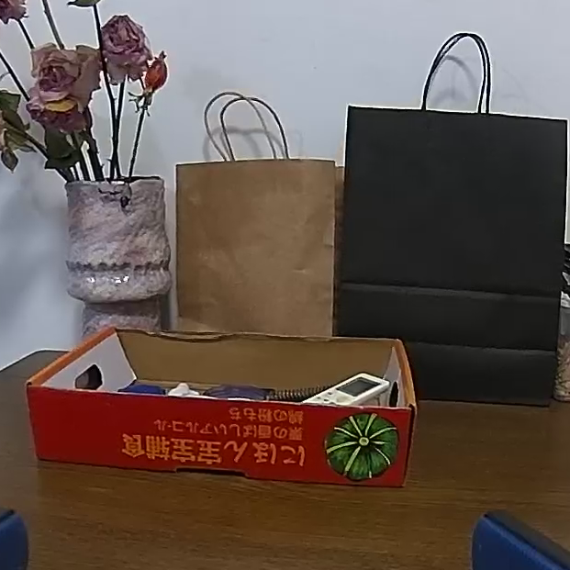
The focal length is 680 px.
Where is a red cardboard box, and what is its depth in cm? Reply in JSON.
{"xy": [79, 410], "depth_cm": 56.1}
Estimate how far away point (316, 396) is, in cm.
64.8
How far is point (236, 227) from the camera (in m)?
0.82
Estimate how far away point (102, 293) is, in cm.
80.0
